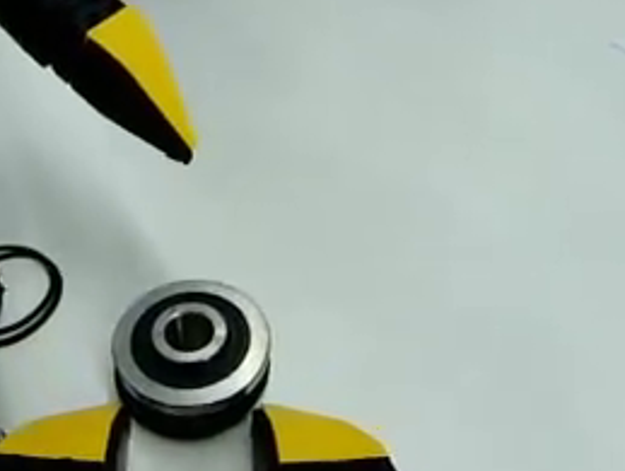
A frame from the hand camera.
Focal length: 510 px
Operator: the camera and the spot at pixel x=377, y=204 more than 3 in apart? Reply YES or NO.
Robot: YES
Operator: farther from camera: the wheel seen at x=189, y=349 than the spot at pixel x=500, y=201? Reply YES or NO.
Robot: NO
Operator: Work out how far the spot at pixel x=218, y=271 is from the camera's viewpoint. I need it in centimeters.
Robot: It's roughly 16.9 cm from the lens.
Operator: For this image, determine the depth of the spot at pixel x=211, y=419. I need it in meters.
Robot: Approximately 0.121 m.
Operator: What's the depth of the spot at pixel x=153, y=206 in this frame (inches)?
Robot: Close to 7.5 in.
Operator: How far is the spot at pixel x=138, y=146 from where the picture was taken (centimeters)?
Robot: Close to 22.0 cm.
